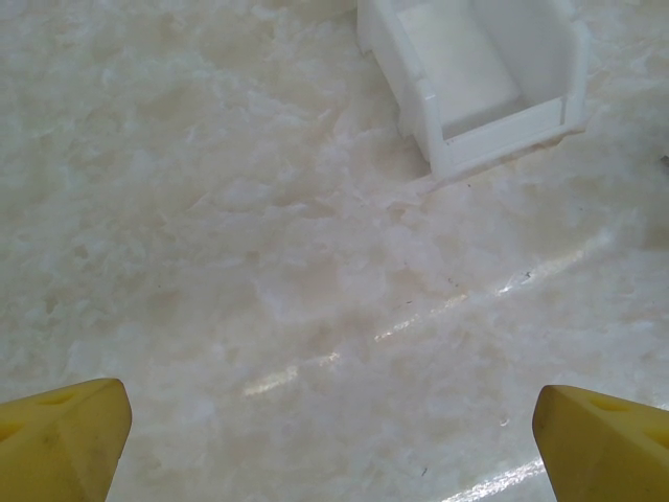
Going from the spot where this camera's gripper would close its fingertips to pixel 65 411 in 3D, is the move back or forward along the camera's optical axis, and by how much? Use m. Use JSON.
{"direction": "back", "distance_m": 0.020}

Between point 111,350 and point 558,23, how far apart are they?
1.331 feet

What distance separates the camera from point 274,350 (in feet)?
1.035

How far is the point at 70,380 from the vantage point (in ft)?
1.052

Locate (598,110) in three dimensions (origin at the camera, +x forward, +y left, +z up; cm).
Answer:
(33.9, -22.6, 12.0)

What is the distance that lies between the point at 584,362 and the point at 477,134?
18.4 cm

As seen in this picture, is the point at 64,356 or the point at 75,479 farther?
the point at 64,356

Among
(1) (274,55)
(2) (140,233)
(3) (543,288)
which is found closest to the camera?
(3) (543,288)

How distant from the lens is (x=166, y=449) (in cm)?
30.5

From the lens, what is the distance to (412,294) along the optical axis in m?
0.317

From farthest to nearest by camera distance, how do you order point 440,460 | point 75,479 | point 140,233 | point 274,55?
point 274,55
point 140,233
point 440,460
point 75,479

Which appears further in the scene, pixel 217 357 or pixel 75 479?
pixel 217 357

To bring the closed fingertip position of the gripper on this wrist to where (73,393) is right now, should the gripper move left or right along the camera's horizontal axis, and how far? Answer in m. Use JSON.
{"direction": "left", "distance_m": 0.052}

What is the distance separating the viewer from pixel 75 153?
0.363 meters

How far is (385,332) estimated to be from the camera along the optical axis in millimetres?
313

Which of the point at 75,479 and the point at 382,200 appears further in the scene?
the point at 382,200

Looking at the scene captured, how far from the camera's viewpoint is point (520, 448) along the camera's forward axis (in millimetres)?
289

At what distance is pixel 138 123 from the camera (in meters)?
0.365

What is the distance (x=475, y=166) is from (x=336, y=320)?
16.8 centimetres

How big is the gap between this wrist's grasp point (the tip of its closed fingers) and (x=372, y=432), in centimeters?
22.8

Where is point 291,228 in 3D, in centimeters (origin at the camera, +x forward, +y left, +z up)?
(33.5, 3.0, 2.1)

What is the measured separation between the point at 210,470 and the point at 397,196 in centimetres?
25.3

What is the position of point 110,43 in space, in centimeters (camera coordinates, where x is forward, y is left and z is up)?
(38.6, 20.6, 20.0)

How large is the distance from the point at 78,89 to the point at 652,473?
46.1 cm

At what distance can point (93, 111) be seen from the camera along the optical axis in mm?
371

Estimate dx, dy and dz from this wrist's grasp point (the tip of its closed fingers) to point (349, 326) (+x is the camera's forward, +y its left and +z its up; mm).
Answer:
(222, -16, -21)

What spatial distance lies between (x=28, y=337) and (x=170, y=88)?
9.59 inches
